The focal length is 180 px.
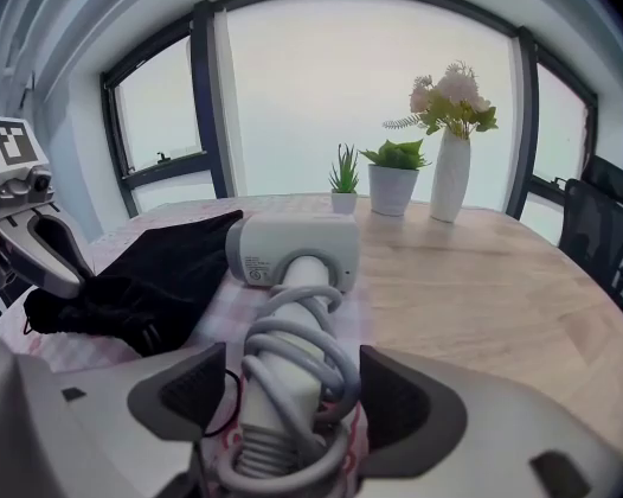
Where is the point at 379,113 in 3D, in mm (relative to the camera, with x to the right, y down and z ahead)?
(331, -634, 721)

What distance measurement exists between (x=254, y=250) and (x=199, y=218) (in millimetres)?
351

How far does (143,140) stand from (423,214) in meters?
1.58

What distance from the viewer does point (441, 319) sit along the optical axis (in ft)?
0.46

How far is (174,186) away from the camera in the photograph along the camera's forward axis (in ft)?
3.05

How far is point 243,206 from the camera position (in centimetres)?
45.1

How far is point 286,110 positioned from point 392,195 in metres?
0.75

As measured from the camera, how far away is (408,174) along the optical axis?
0.31m

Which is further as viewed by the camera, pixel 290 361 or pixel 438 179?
pixel 438 179

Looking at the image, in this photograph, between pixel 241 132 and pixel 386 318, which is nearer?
pixel 386 318

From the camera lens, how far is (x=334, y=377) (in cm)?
6.2

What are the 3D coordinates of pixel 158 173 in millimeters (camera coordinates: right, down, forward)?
(-977, -512, 877)

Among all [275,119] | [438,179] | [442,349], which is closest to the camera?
[442,349]

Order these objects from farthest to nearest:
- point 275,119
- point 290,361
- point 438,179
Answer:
point 275,119 → point 438,179 → point 290,361

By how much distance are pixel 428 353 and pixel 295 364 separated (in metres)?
0.11

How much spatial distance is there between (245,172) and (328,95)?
583 millimetres

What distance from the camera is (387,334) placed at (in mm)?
130

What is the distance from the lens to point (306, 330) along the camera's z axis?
7.1 cm

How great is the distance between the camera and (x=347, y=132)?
78.3cm

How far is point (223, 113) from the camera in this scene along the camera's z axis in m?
0.73

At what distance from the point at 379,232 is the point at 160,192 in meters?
1.36

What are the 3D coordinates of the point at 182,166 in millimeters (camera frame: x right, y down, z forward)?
(-741, -502, 852)
